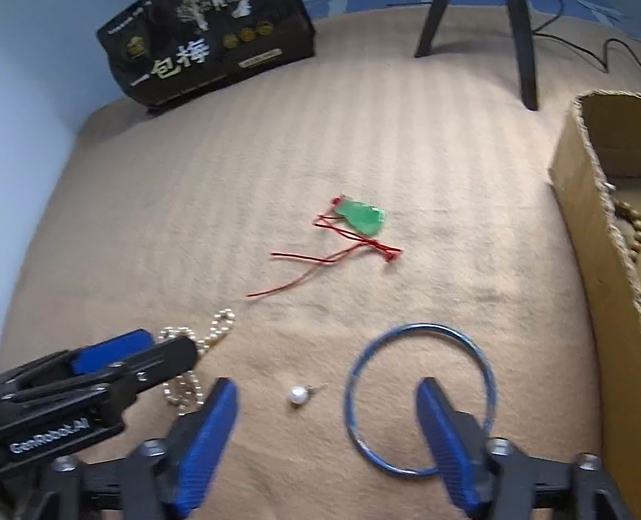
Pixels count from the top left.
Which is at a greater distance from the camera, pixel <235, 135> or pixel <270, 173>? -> Pixel <235, 135>
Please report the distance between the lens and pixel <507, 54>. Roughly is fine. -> 23 centimetres
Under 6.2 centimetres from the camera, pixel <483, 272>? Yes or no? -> No
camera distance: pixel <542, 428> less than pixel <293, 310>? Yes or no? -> Yes
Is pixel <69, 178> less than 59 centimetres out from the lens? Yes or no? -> Yes
